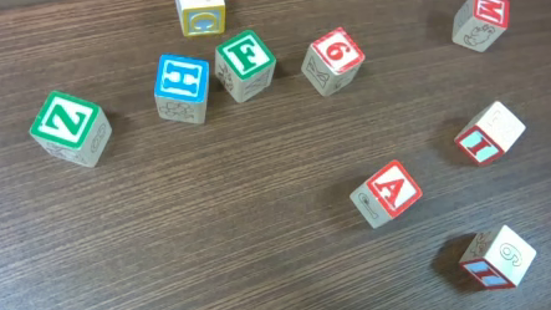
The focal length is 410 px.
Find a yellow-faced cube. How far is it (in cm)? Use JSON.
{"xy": [200, 19], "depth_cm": 27.5}
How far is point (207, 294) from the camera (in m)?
0.25
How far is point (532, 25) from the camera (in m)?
0.36
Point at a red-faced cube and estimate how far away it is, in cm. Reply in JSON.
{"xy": [333, 57], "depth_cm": 27.2}
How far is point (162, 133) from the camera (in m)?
0.27
